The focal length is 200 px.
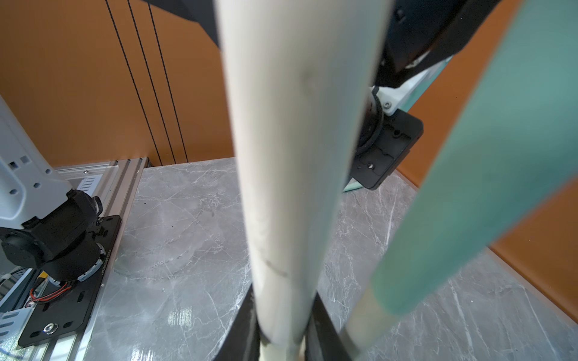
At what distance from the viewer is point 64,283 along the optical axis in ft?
1.009

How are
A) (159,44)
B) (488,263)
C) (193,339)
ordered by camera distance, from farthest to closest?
(159,44)
(488,263)
(193,339)

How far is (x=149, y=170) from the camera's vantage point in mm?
542

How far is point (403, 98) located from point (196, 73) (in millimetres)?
500

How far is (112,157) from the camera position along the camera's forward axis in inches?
22.15

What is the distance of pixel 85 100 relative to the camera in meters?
0.473

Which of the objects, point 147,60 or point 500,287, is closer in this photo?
point 500,287

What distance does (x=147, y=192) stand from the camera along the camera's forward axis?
48.1 cm

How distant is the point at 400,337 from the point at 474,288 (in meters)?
0.184

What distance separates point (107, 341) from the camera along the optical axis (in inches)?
10.69

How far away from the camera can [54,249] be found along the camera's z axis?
26.8 centimetres

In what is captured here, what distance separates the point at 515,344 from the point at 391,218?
241mm

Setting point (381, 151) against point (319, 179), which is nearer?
point (319, 179)

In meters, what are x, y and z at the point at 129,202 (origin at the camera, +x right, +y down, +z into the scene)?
(-0.345, 0.054, 0.456)

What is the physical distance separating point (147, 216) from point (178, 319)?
0.726 feet

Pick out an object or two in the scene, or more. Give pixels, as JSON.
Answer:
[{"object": "pole", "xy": [297, 156]}]

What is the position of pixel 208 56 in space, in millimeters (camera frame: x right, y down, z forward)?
(-181, -275, 497)

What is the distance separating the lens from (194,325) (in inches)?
11.45
